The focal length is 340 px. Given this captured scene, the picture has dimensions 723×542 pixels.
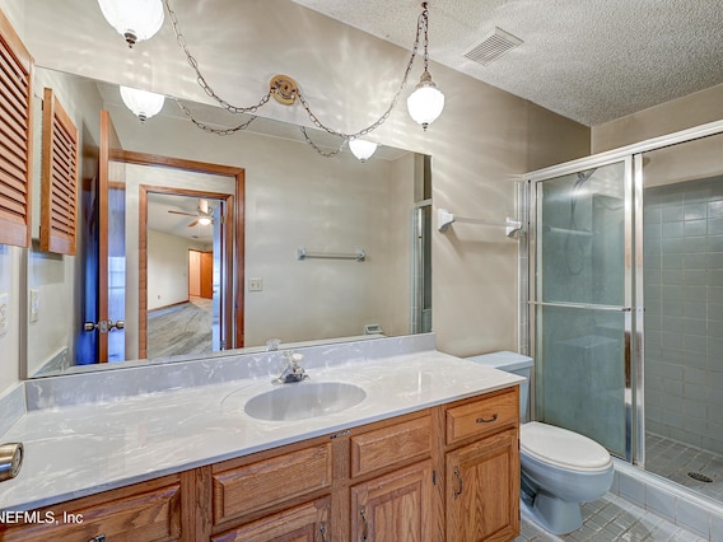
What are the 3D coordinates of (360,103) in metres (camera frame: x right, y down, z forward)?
(-0.01, -0.85, 1.74)

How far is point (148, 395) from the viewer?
1225 mm

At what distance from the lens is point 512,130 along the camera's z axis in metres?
2.37

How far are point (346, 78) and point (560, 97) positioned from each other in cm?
165

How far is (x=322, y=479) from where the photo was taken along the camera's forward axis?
1019 millimetres

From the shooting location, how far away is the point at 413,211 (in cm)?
195

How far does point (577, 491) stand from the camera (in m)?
1.60

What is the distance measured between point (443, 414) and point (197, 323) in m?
1.05

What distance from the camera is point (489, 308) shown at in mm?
2256

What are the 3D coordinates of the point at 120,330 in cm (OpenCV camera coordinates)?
(-92, 23, 127)

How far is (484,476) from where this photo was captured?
1.40 m

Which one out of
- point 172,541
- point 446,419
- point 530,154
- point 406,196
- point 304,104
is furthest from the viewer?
point 530,154

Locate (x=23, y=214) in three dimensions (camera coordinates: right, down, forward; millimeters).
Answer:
(-929, -156, 909)

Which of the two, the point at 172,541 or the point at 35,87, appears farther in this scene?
the point at 35,87

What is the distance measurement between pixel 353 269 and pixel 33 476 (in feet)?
4.34

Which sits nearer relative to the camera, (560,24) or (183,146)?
(183,146)

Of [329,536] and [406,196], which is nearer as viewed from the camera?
[329,536]

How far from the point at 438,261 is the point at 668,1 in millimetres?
1557

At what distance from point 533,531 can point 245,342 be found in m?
1.70

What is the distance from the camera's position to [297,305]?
1626mm

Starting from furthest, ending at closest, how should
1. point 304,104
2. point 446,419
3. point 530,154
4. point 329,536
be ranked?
point 530,154, point 304,104, point 446,419, point 329,536

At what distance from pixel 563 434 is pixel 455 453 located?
947 mm

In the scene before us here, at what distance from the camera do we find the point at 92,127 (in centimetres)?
122
